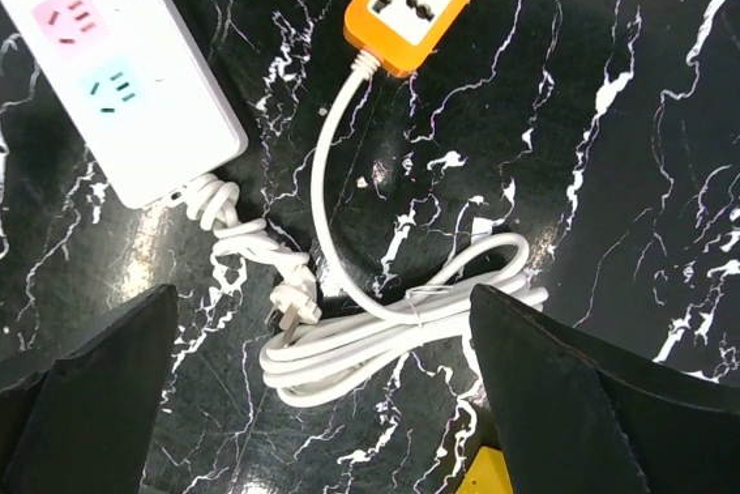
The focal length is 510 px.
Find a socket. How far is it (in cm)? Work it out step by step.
Location: (71, 21)
Edges: (47, 37), (96, 7)
Size in pixels = sqrt((96 - 47)^2 + (37 - 7)^2) = 57 px
True size: about 3.2 cm
Distance from the camera = focal length * true size / size in pixels = 510 * 3.2 / 57 = 28.6 cm
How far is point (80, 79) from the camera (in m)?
0.278
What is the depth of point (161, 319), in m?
0.135
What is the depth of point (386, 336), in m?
0.296
